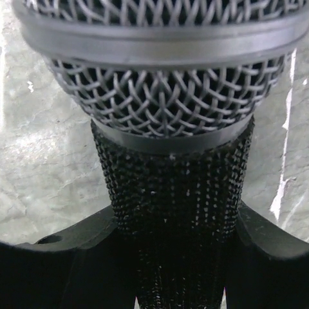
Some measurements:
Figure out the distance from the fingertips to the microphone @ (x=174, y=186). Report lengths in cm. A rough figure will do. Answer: 8
